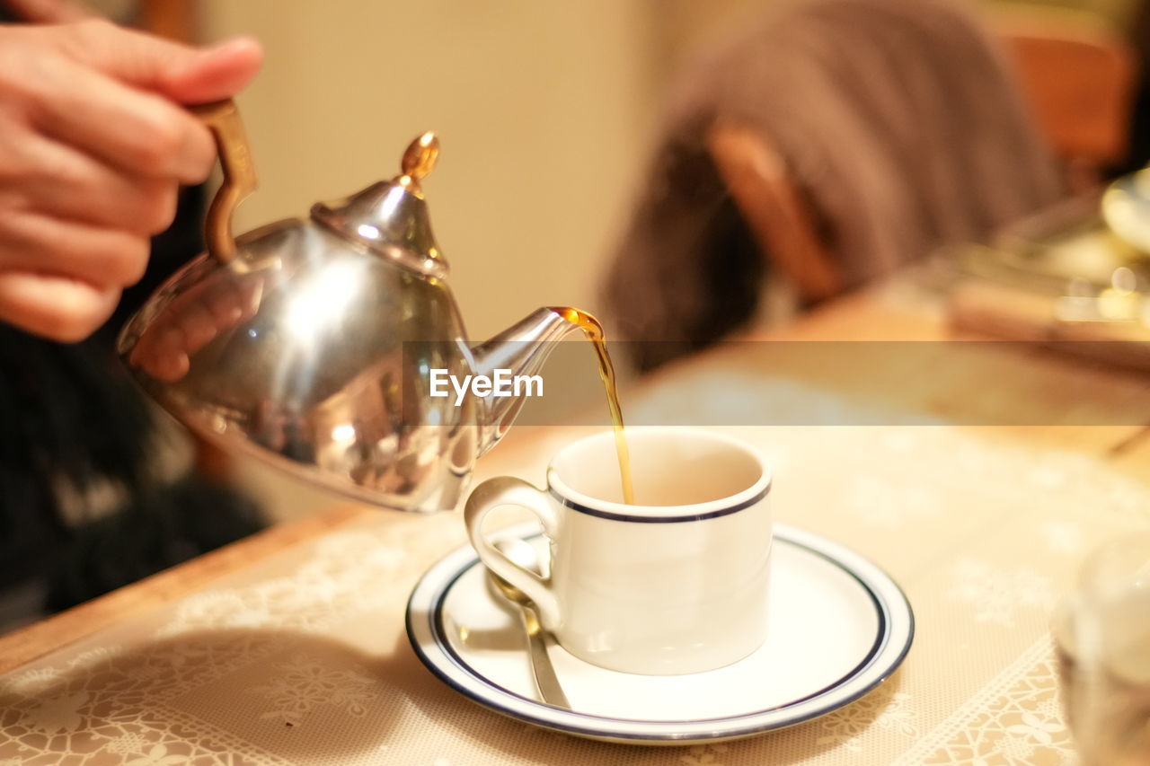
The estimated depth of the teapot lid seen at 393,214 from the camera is 19.0 in.
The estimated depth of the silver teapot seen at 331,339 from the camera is 18.5 in.
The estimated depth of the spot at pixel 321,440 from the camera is 18.2 in.
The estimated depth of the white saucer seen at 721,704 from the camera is 19.8 in.
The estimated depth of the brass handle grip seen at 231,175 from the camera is 18.9 in.
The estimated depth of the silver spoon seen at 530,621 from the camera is 21.4 in.
